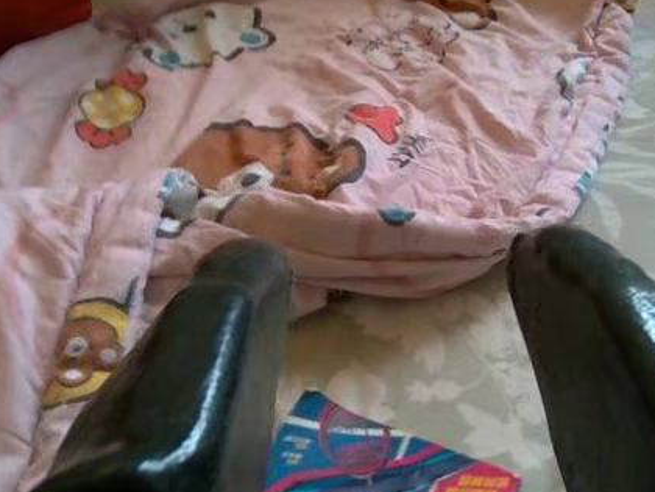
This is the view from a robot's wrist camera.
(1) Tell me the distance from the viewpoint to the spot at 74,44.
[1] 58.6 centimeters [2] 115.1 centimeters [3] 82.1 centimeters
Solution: [3]
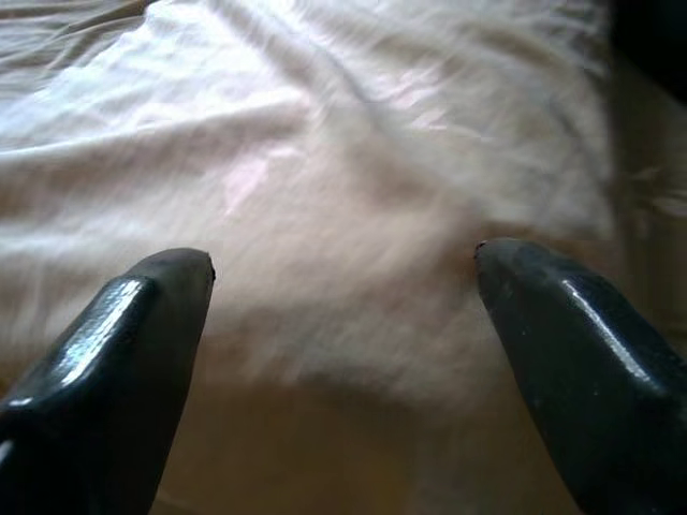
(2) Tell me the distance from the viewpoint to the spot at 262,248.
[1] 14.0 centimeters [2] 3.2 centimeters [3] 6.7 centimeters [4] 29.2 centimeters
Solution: [1]
